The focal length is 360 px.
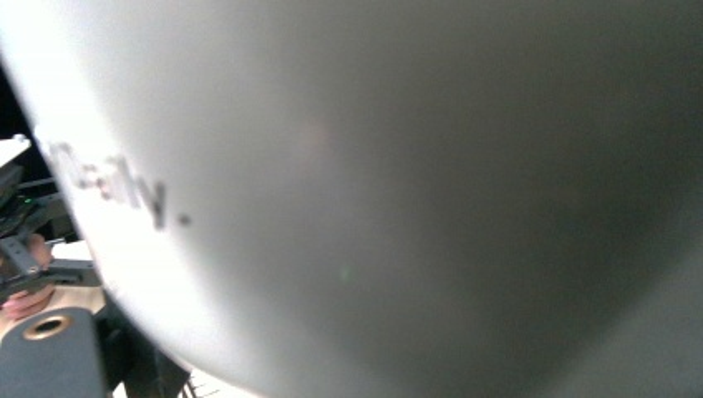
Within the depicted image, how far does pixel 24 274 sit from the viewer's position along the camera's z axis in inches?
10.62

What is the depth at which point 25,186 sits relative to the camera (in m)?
0.33

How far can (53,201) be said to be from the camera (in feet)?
1.08

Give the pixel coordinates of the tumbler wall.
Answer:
(398,184)

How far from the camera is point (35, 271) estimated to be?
27.3 centimetres
